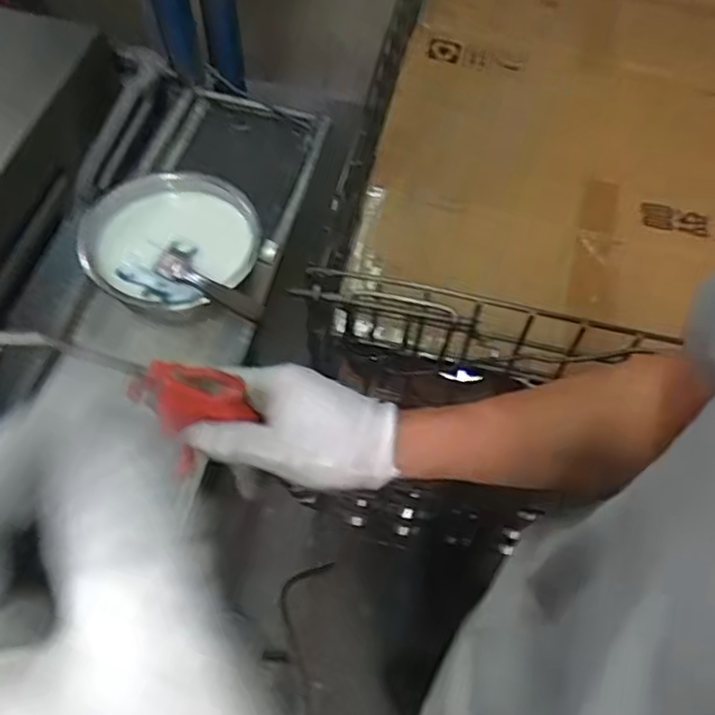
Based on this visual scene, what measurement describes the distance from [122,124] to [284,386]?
59.2 centimetres

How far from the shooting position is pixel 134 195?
0.67 metres

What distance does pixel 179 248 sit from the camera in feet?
2.21

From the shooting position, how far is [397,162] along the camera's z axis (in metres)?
0.87

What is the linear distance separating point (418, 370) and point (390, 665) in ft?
2.51

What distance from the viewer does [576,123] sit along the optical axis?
3.190ft

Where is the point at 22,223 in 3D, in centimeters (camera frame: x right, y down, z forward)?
(-37.1, -14.8, 73.1)

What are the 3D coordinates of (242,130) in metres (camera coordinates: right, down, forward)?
(-0.145, -0.285, 0.830)

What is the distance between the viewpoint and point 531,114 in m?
0.96

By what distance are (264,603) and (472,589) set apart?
0.40m

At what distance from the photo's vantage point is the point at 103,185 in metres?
0.83

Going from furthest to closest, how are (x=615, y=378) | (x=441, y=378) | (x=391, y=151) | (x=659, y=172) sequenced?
(x=659, y=172) > (x=391, y=151) > (x=441, y=378) > (x=615, y=378)

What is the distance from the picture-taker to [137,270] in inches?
25.62

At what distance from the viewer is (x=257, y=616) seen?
1.26m

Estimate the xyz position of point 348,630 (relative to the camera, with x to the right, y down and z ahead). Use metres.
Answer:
(-0.016, 0.519, 1.256)

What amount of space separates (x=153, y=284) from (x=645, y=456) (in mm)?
469

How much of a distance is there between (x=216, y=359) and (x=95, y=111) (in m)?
0.37

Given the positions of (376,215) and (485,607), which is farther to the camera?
(376,215)

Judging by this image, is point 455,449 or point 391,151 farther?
point 391,151

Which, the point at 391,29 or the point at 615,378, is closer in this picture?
the point at 615,378

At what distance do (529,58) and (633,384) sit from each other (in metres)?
0.68

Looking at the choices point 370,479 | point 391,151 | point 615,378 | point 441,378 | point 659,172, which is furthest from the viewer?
point 659,172

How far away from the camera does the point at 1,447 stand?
0.14 m
